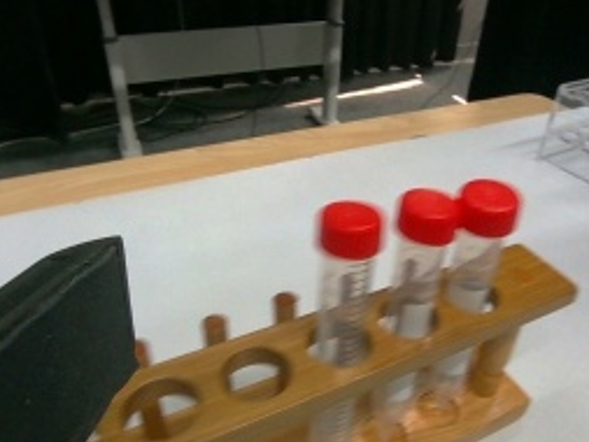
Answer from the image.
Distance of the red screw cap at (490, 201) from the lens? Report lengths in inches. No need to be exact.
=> 7 in.
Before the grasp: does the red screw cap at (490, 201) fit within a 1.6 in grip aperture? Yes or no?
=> Yes.
